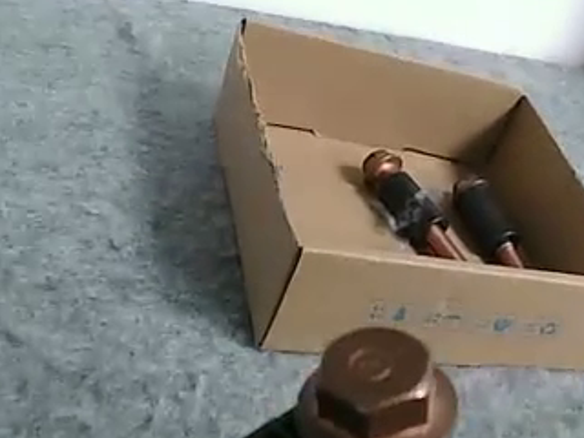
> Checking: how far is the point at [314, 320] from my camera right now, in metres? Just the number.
0.289
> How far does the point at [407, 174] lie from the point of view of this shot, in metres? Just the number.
0.390
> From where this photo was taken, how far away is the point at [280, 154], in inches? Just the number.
15.8
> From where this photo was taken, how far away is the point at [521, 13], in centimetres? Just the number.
59.8
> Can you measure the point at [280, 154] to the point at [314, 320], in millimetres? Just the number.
132
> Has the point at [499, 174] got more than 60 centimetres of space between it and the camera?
no
